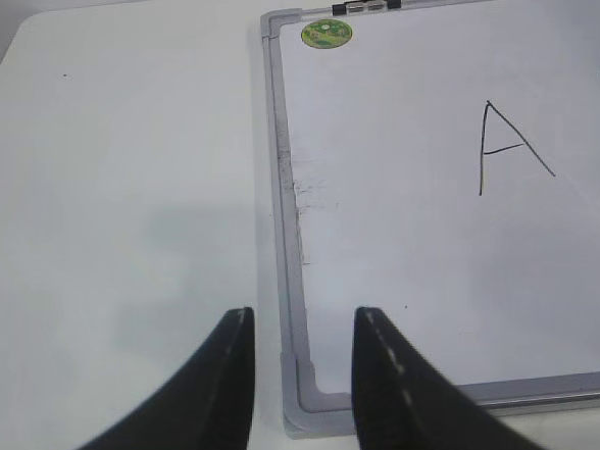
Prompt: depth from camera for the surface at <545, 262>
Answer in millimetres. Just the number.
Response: 357

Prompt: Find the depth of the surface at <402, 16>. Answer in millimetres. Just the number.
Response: 564

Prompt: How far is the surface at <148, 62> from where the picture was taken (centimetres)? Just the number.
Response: 55.2

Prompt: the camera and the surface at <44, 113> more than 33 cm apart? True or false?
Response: true

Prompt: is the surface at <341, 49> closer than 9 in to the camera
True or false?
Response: false

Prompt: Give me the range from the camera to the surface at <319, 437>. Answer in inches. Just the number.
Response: 11.8

